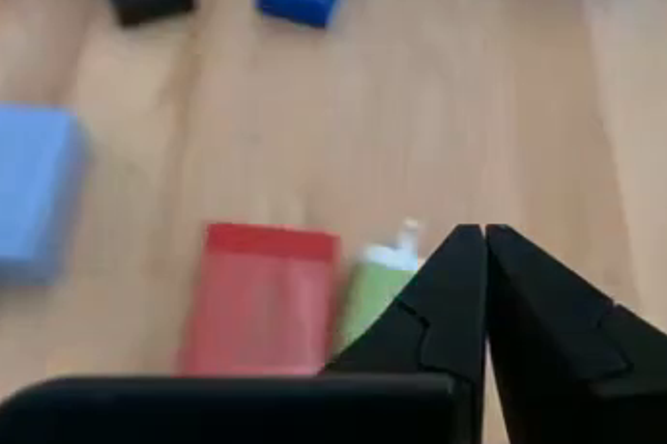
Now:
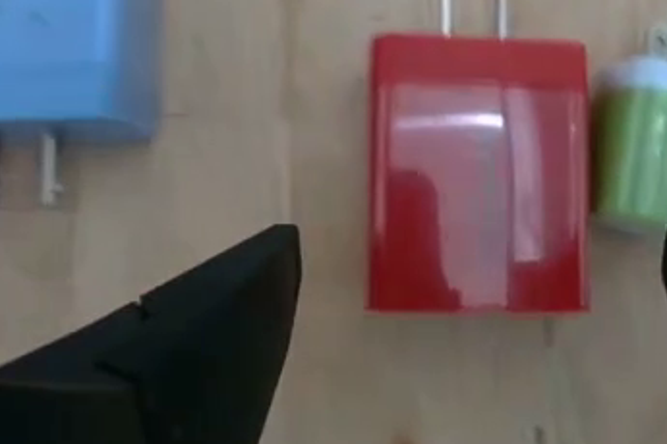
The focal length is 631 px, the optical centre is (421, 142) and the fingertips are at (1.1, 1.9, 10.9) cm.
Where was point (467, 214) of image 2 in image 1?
[247, 331]
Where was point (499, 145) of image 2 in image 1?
[274, 291]
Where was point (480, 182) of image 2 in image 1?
[258, 311]
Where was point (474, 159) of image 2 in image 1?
[257, 298]
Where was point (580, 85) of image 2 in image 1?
[328, 259]
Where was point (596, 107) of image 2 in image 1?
[349, 277]
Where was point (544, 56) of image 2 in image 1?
[310, 241]
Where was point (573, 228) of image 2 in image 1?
[313, 343]
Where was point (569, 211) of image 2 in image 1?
[312, 332]
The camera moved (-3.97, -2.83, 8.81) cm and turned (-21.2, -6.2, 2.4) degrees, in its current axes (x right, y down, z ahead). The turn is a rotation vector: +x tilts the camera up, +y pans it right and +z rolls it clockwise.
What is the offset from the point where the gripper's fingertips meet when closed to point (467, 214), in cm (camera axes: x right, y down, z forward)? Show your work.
Same point in image 1: (247, 331)
Lens distortion: small
With the camera's turn undone = (247, 331) rotated by (21.2, 6.2, -2.4) degrees = (327, 96)
Disparity in x = 327 - 467 = -140 px
Pixels from centre = 327 - 421 = -94 px
Depth = (focal length × move right - pixels from centre × move ahead) / disparity = (631 × (-3.97) - (-94) × 8.81) / (-140) = (-2505.07 - (-828.14)) / (-140) = -1676.93 / (-140) = 12.0 cm
Right of the camera = (x - centre x) × depth / focal length = (467 - 421) × 12.0 / 631 = 0.9 cm
Down from the camera = (y - centre y) × depth / focal length = (214 - 142) × 12.0 / 631 = 1.4 cm
From the fingertips = (right, down, depth) - fingertips = (0.9, 1.4, 12.0) - (1.1, 1.9, 10.9) = (-0.2, -0.5, 1.1) cm
Would closing now pinch that exact spot? maybe
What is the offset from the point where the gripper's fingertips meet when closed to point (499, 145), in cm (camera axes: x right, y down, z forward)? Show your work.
Same point in image 1: (274, 291)
Lens distortion: small
With the camera's turn undone = (274, 291) rotated by (21.2, 6.2, -2.4) degrees = (348, 58)
Disparity in x = 348 - 499 = -151 px
Pixels from centre = 348 - 421 = -73 px
Depth = (focal length × move right - pixels from centre × move ahead) / disparity = (631 × (-3.97) - (-73) × 8.81) / (-151) = (-2505.07 - (-643.13)) / (-151) = -1861.94 / (-151) = 12.3 cm
Right of the camera = (x - centre x) × depth / focal length = (499 - 421) × 12.3 / 631 = 1.5 cm
Down from the camera = (y - centre y) × depth / focal length = (145 - 142) × 12.3 / 631 = 0.1 cm
From the fingertips = (right, down, depth) - fingertips = (1.5, 0.1, 12.3) - (1.1, 1.9, 10.9) = (0.4, -1.8, 1.4) cm
Would closing now pinch that exact spot? no
